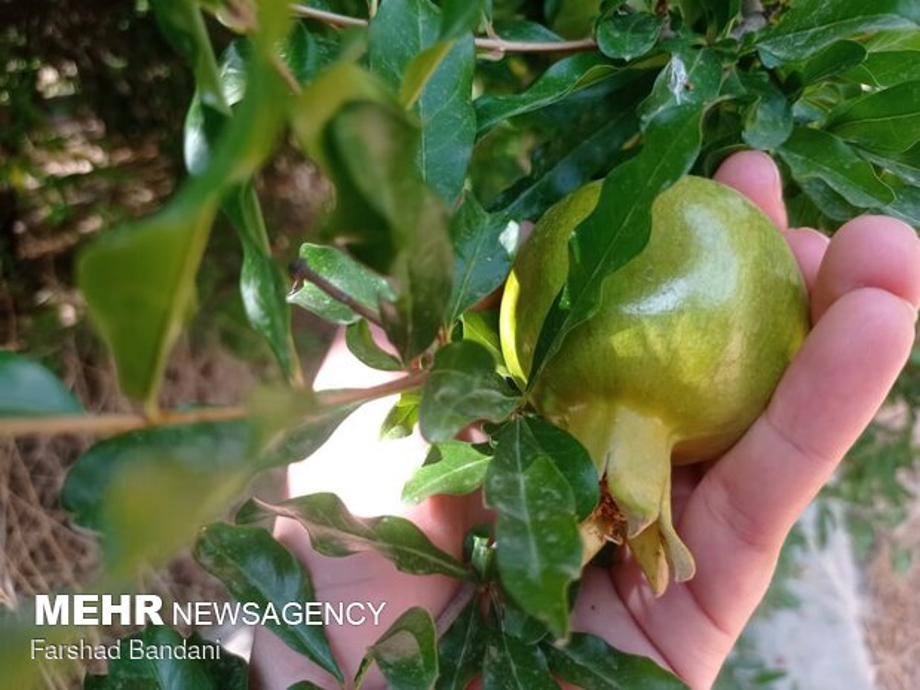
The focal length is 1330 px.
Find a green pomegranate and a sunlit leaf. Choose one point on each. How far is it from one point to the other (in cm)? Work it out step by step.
Green pomegranate: at (661, 346), depth ≈ 28.8 cm
Sunlit leaf: at (358, 533), depth ≈ 30.5 cm
Difference across the image ≈ 7.9 cm
Depth difference = 30.5 − 28.8 = 1.7 cm
Straight-line distance = √(difference across the image² + depth difference²) = √(7.9² + 1.7²) = 8.1 cm
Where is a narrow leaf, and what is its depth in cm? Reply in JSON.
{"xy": [395, 218], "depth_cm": 22.0}
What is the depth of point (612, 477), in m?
0.29
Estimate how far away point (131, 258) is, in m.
0.19
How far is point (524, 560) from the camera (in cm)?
24.6
